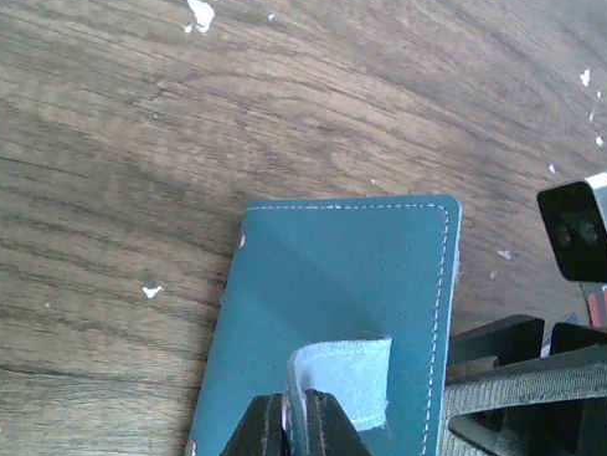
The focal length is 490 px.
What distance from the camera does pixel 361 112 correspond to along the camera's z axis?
0.23 metres

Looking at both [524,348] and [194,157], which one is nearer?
[194,157]

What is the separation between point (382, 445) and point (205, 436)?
6.4 cm

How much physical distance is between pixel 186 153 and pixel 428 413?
0.12 metres

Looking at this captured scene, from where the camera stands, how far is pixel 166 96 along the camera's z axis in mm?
185

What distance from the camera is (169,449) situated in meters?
0.16

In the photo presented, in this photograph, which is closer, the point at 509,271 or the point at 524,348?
the point at 524,348

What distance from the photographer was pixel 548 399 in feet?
0.48

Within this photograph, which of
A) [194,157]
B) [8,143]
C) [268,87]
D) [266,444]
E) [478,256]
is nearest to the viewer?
[266,444]

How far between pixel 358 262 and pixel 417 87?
14.2 centimetres

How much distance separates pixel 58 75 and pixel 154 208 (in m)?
0.06

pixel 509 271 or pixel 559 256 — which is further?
pixel 509 271

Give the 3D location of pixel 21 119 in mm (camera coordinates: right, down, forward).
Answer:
(-93, -36, 158)

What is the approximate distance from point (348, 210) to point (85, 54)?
0.11 metres

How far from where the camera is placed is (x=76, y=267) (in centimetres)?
15.9

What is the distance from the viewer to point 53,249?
156 mm

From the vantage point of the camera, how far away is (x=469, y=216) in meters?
0.26

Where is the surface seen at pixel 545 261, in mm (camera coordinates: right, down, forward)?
(141, 20, 285)

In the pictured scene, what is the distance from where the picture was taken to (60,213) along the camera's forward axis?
0.521 feet

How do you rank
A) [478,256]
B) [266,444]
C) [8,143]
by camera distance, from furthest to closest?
[478,256] → [8,143] → [266,444]

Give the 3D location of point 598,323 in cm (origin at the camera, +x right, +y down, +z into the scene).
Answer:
(18.2, 5.9, 30.0)

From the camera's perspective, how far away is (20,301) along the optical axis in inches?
5.85
